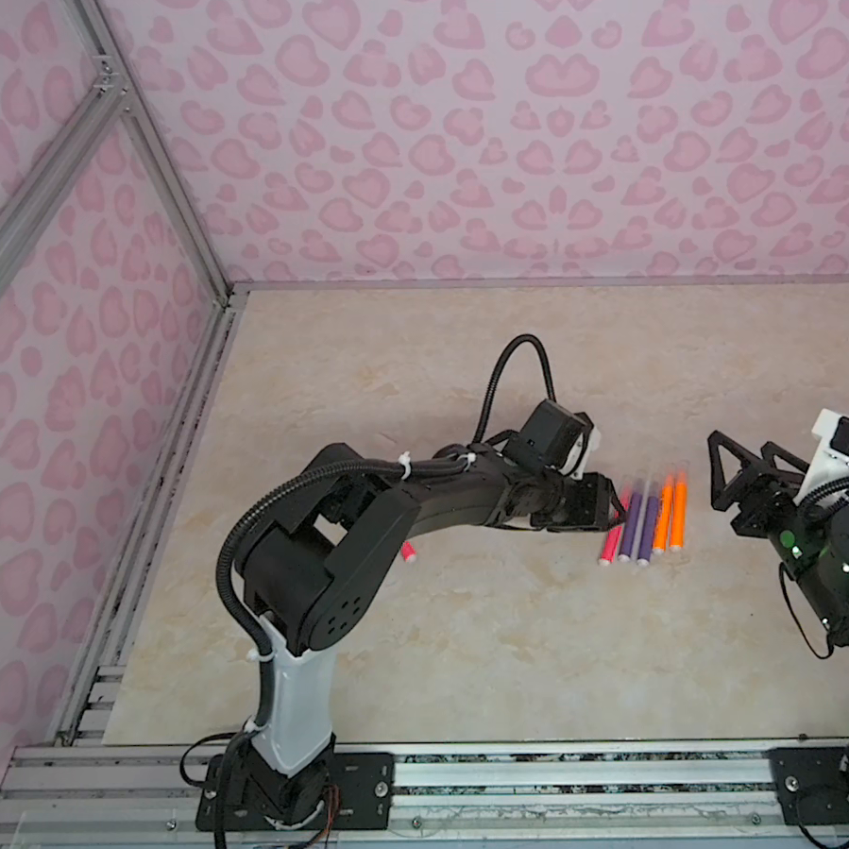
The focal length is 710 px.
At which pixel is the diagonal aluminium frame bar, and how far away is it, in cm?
(93, 121), 87.1 cm
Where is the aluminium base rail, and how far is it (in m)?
(424, 792), 0.760 m
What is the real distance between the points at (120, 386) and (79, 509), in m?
0.175
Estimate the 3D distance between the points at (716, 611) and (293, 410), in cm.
66.0
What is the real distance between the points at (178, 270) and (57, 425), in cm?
36.3
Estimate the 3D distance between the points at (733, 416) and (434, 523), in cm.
58.9
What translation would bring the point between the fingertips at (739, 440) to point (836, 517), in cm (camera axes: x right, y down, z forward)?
1.9, 3.6, -18.3
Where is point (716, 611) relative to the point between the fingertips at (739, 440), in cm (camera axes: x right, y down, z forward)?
1.4, 23.1, 14.1
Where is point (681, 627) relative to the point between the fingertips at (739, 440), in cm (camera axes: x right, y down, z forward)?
-3.3, 24.6, 12.6
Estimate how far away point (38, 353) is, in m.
0.828
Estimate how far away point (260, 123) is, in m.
1.027
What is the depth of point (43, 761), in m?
0.784
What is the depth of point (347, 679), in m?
0.830
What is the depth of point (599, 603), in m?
0.881
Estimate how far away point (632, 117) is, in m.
1.036
